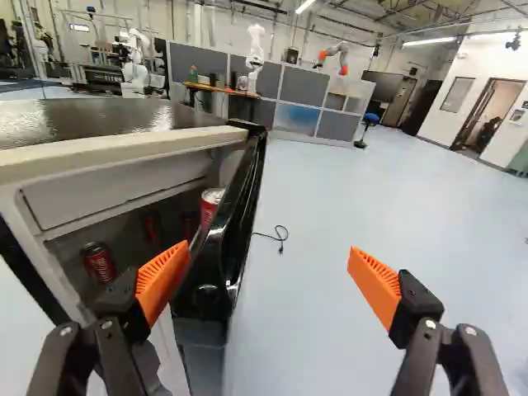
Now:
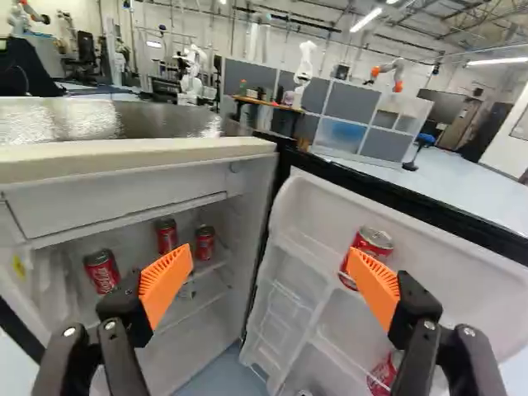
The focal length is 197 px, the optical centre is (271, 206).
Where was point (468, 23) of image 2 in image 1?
[401, 5]
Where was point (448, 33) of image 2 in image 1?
[384, 15]
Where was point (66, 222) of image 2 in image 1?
[74, 212]
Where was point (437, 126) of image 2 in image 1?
[381, 105]
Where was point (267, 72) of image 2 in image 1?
[217, 56]
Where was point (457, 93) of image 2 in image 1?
[396, 73]
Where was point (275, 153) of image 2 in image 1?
[246, 139]
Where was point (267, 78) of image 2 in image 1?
[218, 63]
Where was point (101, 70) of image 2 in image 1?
[20, 61]
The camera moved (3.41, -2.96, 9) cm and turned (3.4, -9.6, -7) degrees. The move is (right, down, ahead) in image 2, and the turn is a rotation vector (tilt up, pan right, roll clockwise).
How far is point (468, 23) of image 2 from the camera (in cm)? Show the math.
Same point in image 1: (401, 5)
Lens distortion: too large to triangulate
Estimated depth ≈ 542.6 cm
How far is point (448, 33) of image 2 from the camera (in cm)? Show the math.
Same point in image 1: (384, 15)
Lens distortion: too large to triangulate
Estimated depth ≈ 607.7 cm
